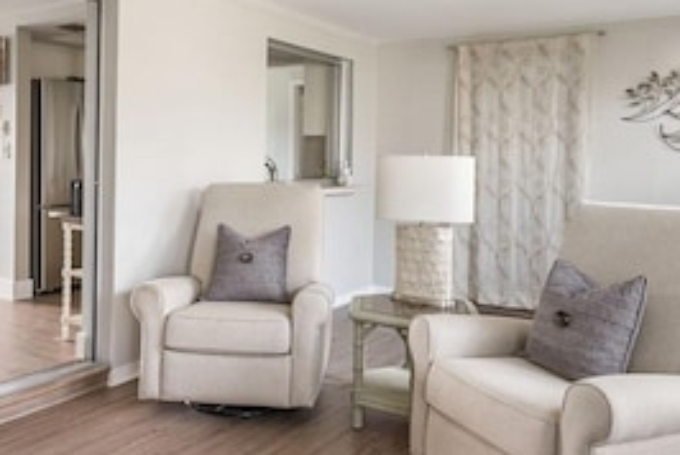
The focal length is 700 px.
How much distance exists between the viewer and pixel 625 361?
240 centimetres

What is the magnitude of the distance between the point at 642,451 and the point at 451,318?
85 centimetres

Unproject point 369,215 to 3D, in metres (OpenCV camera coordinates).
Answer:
(0.24, -0.12, 6.01)

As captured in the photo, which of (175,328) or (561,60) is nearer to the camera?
(175,328)

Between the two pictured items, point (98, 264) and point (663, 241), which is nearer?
point (663, 241)

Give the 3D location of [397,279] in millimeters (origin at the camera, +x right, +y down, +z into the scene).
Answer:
(251, 219, 3186)

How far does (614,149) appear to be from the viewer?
503cm

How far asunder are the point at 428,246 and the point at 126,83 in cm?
173

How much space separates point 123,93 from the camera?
3481 mm

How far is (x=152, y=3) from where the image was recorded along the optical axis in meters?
3.60

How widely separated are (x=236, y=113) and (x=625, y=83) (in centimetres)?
274

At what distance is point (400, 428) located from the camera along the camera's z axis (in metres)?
3.21

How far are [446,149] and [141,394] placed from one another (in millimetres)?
3292

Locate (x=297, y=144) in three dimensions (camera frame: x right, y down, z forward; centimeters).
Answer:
(-35, -68, 556)

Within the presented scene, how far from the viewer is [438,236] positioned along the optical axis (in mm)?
3047

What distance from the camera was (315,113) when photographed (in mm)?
5611

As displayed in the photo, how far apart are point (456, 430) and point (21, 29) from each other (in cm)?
449

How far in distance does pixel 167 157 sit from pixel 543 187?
2.83 meters

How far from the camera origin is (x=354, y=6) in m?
4.51

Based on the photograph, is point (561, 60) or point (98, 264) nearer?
point (98, 264)

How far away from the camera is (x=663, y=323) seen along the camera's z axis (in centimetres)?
244

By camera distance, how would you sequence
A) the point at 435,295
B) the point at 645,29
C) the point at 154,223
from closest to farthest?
the point at 435,295 → the point at 154,223 → the point at 645,29

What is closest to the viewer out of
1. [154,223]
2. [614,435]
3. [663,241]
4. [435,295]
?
[614,435]
